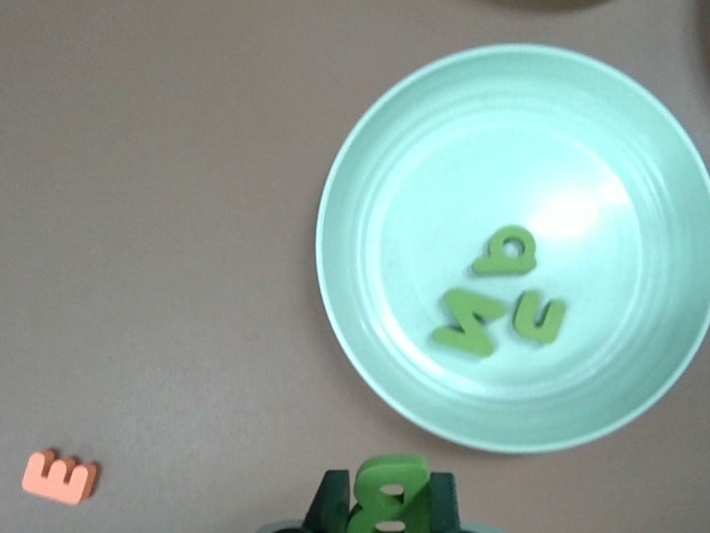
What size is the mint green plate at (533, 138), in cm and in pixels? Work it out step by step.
Actual span: about 19.8 cm
Edge pixels: (428, 65), (610, 430)
Span in the image = sqrt((610 - 428)^2 + (430 - 65)^2) = 408 px
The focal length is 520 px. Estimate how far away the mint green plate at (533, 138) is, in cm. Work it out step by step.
Distance = focal length * actual span / span in the image = 520 * 19.8 / 408 = 25.2 cm
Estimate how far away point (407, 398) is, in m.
0.25
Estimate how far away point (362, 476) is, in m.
0.16
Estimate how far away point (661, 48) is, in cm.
28.3
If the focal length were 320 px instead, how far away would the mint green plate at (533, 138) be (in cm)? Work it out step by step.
Distance = focal length * actual span / span in the image = 320 * 19.8 / 408 = 15.5 cm
